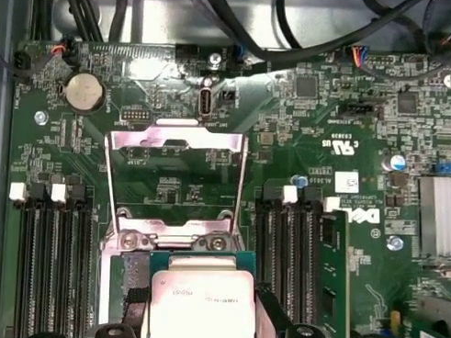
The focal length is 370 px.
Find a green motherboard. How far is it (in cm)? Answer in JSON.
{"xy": [328, 131], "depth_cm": 20.2}
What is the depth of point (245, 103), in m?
0.203
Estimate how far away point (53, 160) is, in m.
0.198
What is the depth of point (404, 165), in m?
0.201
